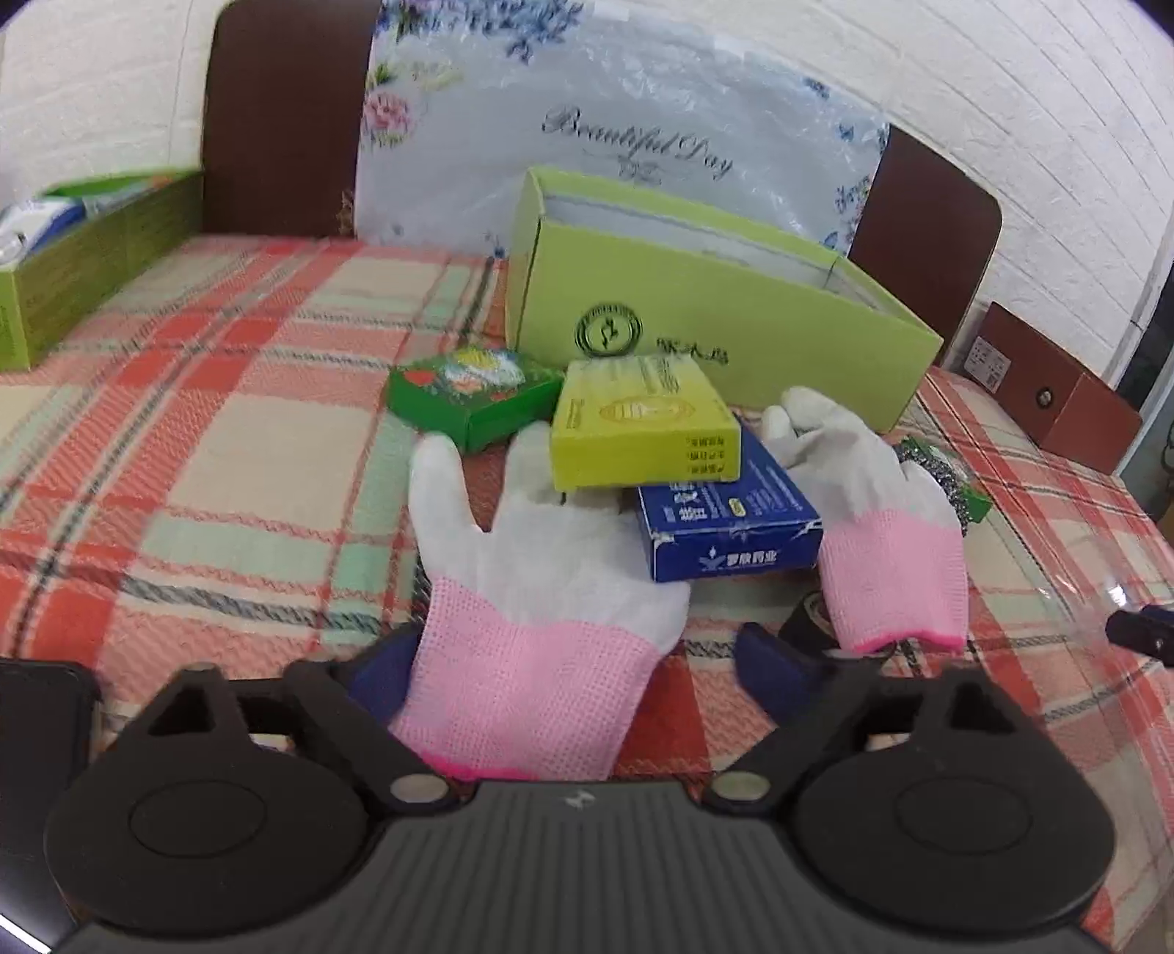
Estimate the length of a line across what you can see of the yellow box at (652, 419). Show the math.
True size ≈ 6.4 cm
Endpoints: (553, 427), (733, 414)
Size in the image = √((733 - 553)² + (427 - 414)²) = 180 px
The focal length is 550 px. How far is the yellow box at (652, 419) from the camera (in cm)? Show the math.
Distance from the camera = focal length × true size / size in the image = 550 × 6.4 / 180 = 19.6 cm
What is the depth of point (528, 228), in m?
0.27
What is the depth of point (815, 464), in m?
0.22
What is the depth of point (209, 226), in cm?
38.4
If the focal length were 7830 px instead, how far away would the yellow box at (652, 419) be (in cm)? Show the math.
Distance from the camera = focal length × true size / size in the image = 7830 × 6.4 / 180 = 278.4 cm
